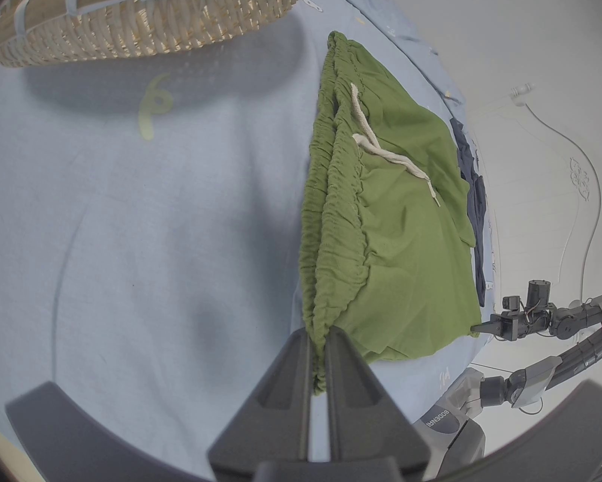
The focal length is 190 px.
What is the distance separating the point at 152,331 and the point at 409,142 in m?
0.284

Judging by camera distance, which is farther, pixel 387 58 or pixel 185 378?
pixel 387 58

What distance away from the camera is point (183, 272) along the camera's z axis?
93mm

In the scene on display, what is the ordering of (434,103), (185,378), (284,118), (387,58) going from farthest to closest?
(434,103) → (387,58) → (284,118) → (185,378)

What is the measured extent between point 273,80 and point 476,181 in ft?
2.800

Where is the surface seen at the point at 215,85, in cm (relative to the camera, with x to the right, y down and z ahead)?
(-6.3, -10.9, 10.9)

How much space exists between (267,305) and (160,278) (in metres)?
0.062

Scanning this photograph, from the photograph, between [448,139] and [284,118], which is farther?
[448,139]

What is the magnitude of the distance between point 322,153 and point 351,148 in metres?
0.023

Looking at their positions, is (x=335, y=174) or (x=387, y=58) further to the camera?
(x=387, y=58)

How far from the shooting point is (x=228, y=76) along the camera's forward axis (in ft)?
0.374

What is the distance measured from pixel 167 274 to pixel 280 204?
0.262 feet

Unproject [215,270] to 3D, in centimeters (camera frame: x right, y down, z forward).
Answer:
(-4.7, 1.6, 10.3)

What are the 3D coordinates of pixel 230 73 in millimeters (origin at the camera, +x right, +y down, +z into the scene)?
(-57, -126, 114)

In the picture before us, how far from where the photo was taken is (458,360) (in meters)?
0.315

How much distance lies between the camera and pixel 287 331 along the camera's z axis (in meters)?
0.120

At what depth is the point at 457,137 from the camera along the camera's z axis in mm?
530

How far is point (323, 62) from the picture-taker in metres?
0.170

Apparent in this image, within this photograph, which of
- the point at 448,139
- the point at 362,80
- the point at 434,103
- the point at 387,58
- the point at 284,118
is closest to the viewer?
the point at 284,118

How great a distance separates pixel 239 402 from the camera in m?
0.095

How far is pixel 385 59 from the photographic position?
0.941 feet

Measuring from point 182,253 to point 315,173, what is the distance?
0.309 ft

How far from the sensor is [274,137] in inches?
5.19
